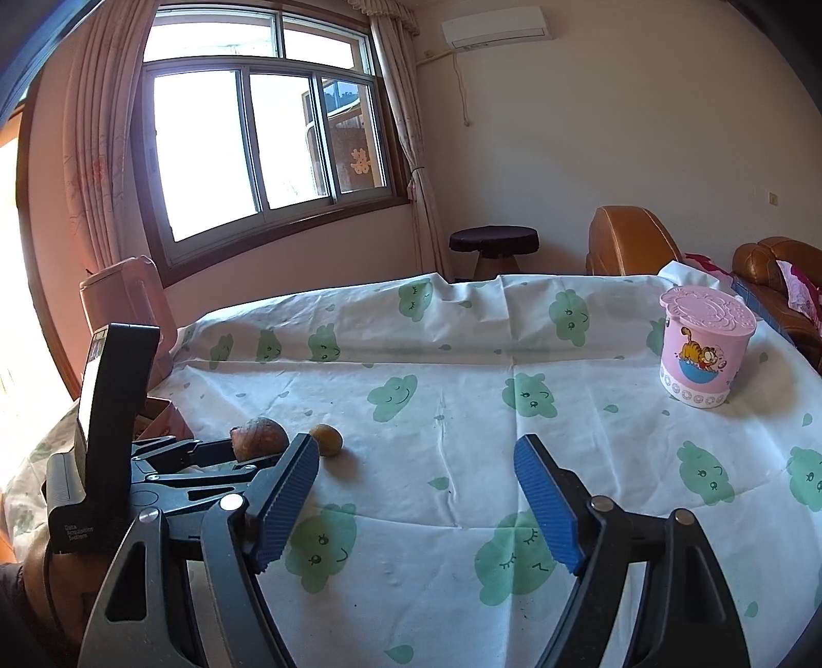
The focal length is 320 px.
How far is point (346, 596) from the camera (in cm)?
13.4
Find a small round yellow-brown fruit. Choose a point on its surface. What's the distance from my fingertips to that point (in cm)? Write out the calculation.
Where the fingertips would meet: at (416, 441), depth ≈ 12.9 cm
Small round yellow-brown fruit: at (327, 437), depth ≈ 22.8 cm
Forward = object depth − fingertip depth = 22.8 − 12.9 = 9.9 cm
Right of the fingertips ≈ -6.7 cm
Down from the fingertips ≈ 2.6 cm
Distance = √(forward² + right² + down²) = √(9.9² + (-6.7)² + 2.6²) = 12.2 cm
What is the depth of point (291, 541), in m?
0.168
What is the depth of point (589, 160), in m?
1.666
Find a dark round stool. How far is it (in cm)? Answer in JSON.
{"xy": [498, 244], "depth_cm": 182.0}
